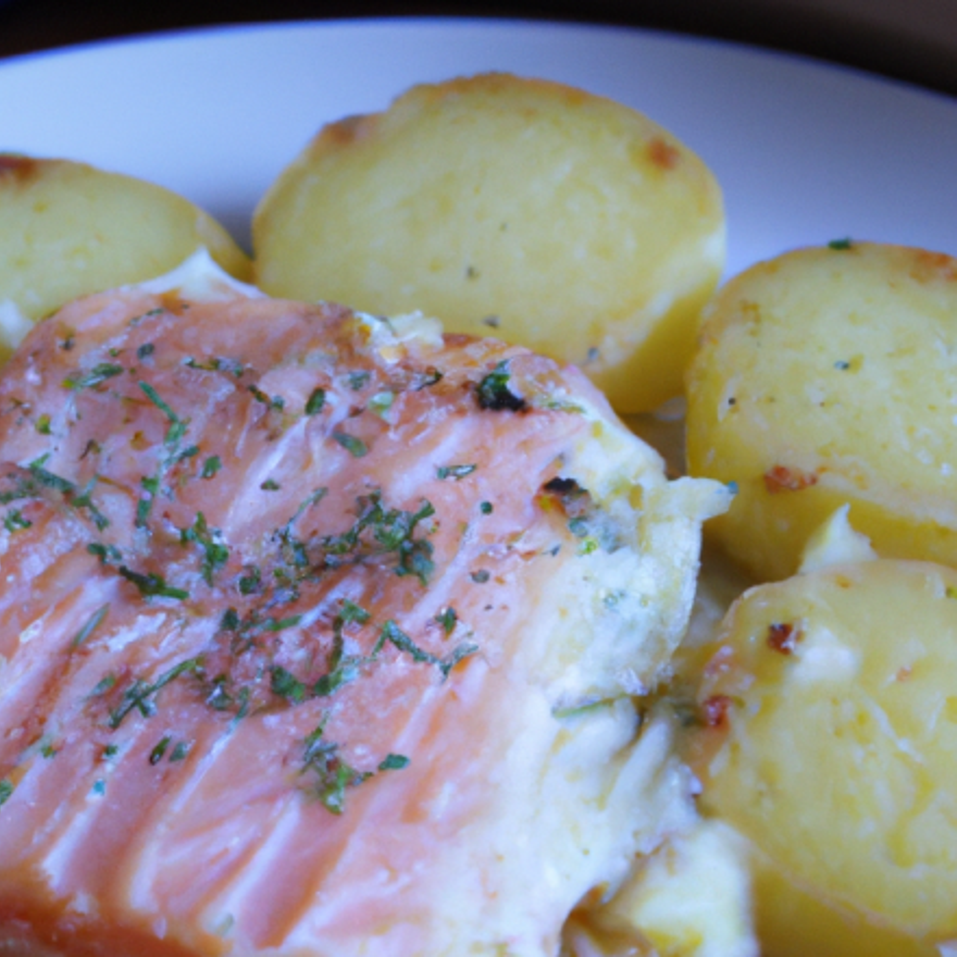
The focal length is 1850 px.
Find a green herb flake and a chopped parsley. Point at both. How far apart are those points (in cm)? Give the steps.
Green herb flake: at (148, 692), depth: about 18.4 cm
Chopped parsley: at (420, 651), depth: about 18.2 cm
Difference in the image plane: about 2.7 cm
Depth difference = 18.4 - 18.2 = 0.2 cm
Straight-line distance = sqrt(difference in the image plane^2 + depth difference^2) = sqrt(2.7^2 + 0.2^2) = 2.7 cm
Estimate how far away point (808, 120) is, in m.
0.271
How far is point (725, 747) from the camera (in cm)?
18.4
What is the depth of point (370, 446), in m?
0.195
